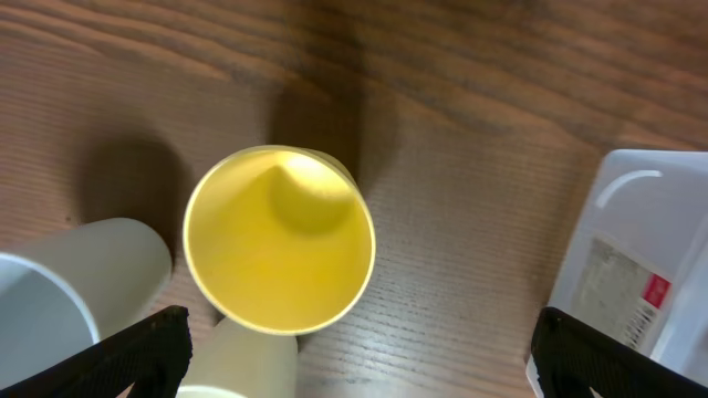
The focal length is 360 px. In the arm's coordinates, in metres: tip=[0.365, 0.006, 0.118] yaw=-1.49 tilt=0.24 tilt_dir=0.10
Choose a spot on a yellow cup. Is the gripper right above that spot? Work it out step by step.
Yellow cup: pixel (279, 237)
Spot straight below the gripper: (354, 249)
Gap right in the image ≈ -0.044 m
Gap up in the image ≈ -0.013 m (measured parallel to the ground, though from here the point appears above the landing spot)
Image right, in the arm's axes = (cos(yaw), sin(yaw)) = (cos(-1.49), sin(-1.49)) = (0.081, -0.997)
Image up, in the arm's axes = (-sin(yaw), cos(yaw)) = (0.997, 0.081)
Move = gap right · image right + gap up · image up = -0.044 · (0.081, -0.997) + (-0.013) · (0.997, 0.081) = (-0.017, 0.043) m
Goal = tip + move = (0.365, 0.006) + (-0.017, 0.043) = (0.348, 0.049) m
Distance to move = √((-0.017)² + 0.043²) = 0.046 m
Lined up (within 0.02 m)? 0.046 ≥ 0.02, so no
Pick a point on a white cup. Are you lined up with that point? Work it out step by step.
White cup: pixel (84, 278)
Spot straight below the gripper: (354, 249)
Gap right in the image ≈ -0.116 m
Gap up in the image ≈ -0.015 m
Image right, in the arm's axes = (cos(yaw), sin(yaw)) = (cos(-1.49), sin(-1.49)) = (0.081, -0.997)
Image up, in the arm's axes = (-sin(yaw), cos(yaw)) = (0.997, 0.081)
Move = gap right · image right + gap up · image up = -0.116 · (0.081, -0.997) + (-0.015) · (0.997, 0.081) = (-0.024, 0.114) m
Goal = tip + move = (0.365, 0.006) + (-0.024, 0.114) = (0.341, 0.120) m
Distance to move = √((-0.024)² + 0.114²) = 0.116 m
Lined up (within 0.02 m)? 0.116 ≥ 0.02, so no
